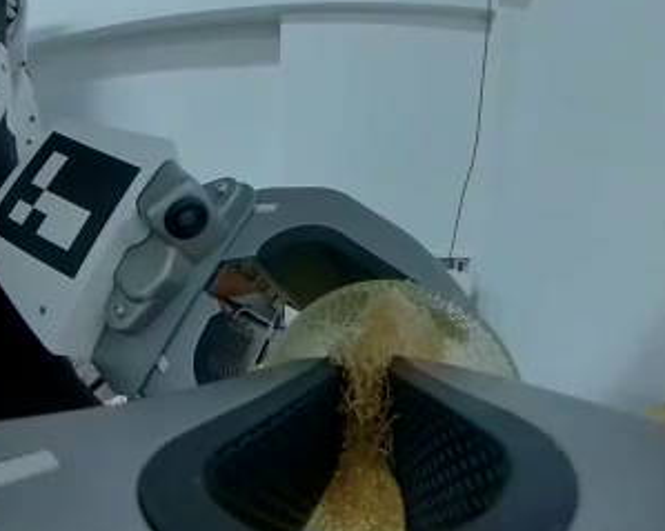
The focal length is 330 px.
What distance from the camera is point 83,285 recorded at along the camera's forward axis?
0.392ft

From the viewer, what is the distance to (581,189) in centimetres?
60.5

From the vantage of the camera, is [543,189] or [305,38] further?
[305,38]

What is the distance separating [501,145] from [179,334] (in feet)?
3.752

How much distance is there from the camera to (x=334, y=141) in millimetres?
1061

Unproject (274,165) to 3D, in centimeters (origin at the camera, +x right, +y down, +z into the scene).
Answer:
(-21.3, -35.5, 117.0)

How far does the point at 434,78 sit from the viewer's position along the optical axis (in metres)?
0.935

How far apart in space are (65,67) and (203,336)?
171.5cm

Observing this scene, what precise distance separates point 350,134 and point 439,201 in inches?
15.10

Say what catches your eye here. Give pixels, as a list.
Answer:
- cup (428, 318)

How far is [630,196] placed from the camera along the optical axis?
18.24 inches

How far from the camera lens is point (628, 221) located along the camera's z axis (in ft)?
1.559

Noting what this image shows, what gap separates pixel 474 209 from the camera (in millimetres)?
1106

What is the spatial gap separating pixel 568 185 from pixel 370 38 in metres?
0.741

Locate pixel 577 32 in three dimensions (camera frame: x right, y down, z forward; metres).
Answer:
(0.559, -0.507, 0.528)

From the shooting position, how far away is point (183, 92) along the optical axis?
1109mm

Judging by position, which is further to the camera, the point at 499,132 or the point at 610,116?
the point at 499,132

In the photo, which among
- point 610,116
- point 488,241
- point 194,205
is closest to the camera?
point 194,205
